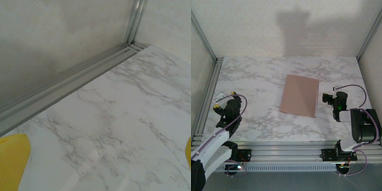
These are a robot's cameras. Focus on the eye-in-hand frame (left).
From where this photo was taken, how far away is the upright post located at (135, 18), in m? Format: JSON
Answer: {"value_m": 0.523}
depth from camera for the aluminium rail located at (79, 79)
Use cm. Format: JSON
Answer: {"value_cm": 37.7}
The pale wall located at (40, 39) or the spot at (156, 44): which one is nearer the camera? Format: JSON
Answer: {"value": "pale wall located at (40, 39)"}
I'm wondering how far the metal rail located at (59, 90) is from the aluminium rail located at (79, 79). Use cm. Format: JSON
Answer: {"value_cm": 5.6}
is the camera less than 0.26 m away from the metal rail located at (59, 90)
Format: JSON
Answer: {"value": false}
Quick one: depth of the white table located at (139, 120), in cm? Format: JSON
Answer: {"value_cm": 30.6}
